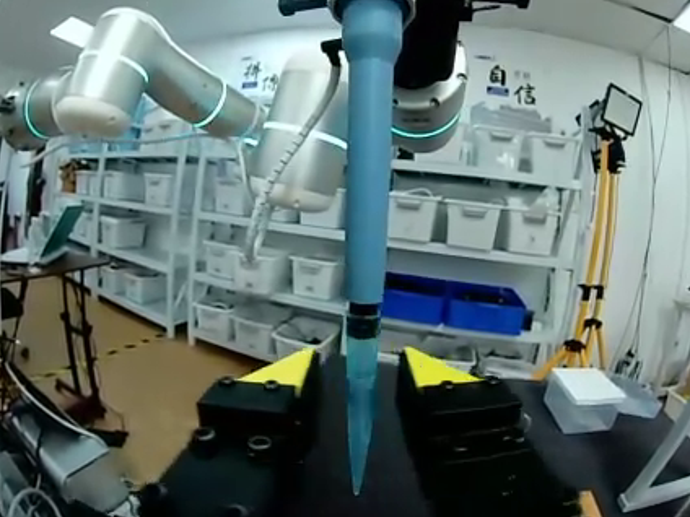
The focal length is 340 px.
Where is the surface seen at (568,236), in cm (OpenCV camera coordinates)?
(143.7, -11.3, 187.3)

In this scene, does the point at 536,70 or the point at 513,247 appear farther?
the point at 536,70

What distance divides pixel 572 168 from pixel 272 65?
2.379 meters

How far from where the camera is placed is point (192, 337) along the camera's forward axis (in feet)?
7.451

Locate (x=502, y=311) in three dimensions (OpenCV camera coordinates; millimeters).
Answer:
(785, 279, 1592)

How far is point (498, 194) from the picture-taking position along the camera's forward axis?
1970 mm

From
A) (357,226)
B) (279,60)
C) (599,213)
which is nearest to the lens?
(357,226)

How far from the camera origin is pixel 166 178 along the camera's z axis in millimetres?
2250

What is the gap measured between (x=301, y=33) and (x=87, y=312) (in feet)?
9.840

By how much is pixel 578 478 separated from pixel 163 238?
10.784 feet

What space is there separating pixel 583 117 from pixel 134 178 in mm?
3316

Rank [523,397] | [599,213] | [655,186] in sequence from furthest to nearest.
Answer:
[655,186], [599,213], [523,397]

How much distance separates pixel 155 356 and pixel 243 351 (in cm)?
61.1

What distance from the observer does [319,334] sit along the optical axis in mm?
2105

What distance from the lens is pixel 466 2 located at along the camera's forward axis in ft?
0.455

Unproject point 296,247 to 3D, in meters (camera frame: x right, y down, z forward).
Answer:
(-0.343, -0.074, 2.439)

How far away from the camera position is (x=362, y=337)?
0.088 meters

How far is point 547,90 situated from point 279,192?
2.434m

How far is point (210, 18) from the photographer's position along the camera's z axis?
2.315 meters

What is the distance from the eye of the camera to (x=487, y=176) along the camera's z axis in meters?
1.609

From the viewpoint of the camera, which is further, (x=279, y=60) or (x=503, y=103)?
(x=279, y=60)

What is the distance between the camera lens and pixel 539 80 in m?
1.916

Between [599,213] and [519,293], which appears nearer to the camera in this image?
[599,213]
